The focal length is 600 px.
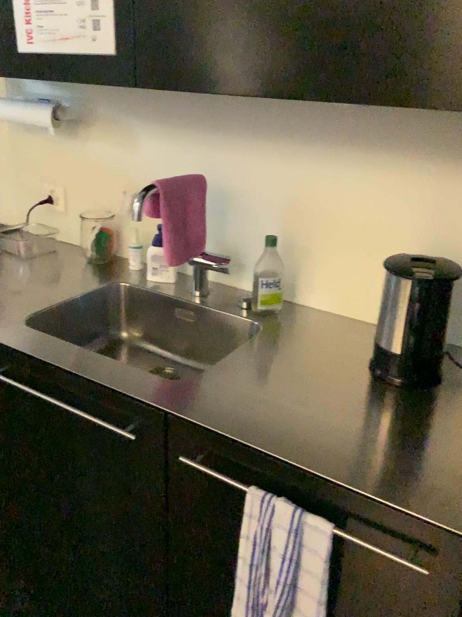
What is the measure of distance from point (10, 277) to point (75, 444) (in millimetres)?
608

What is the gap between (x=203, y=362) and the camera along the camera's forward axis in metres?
1.57

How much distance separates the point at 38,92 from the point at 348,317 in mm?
1170

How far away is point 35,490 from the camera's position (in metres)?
1.47

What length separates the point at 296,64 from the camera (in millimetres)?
1028

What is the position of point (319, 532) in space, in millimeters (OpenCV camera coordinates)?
(141, 356, 977)

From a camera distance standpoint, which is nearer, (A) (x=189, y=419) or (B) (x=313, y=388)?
(A) (x=189, y=419)

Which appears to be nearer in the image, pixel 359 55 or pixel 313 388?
pixel 359 55

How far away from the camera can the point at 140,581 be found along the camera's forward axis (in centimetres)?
135

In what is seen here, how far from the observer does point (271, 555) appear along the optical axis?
1.03 meters

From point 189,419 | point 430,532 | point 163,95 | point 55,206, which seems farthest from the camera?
point 55,206

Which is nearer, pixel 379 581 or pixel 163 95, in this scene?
pixel 379 581

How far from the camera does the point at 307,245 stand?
60.4 inches

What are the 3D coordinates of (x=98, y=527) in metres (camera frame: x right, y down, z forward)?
(-0.30, 0.49, 1.37)

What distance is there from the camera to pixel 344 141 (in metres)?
1.39

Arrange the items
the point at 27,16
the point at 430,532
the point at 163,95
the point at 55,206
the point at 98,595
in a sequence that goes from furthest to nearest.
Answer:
the point at 55,206
the point at 163,95
the point at 98,595
the point at 27,16
the point at 430,532

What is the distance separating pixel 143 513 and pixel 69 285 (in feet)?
2.21

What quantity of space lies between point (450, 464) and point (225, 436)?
37cm

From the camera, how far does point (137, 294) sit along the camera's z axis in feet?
5.57

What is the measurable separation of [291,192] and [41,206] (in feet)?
3.11

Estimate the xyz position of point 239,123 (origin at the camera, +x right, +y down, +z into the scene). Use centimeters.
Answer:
(2, -47, 153)

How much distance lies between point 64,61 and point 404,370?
983mm

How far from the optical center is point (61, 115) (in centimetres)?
184
